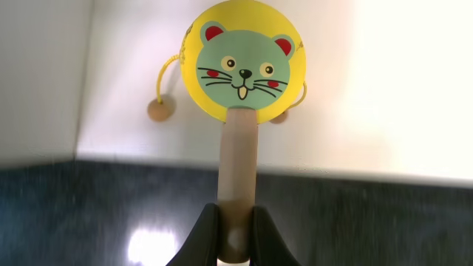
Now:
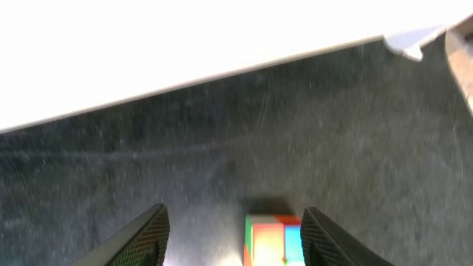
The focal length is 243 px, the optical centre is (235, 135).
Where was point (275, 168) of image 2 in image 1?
out of view
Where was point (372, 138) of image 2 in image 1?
out of view
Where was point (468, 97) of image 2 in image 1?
out of view
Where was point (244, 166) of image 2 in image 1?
[451, 238]
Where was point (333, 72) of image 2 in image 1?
out of view
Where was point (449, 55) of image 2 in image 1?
out of view
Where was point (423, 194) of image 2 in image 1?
out of view
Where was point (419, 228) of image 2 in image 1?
out of view
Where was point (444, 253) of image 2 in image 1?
out of view
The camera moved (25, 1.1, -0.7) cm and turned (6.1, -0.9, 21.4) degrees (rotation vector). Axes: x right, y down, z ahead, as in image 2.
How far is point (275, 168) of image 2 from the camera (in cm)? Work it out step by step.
In image 1: out of view, so can't triangulate
Estimated depth ≈ 24.9 cm
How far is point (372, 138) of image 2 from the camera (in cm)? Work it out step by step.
In image 1: out of view, so can't triangulate
Estimated depth ≈ 26.3 cm
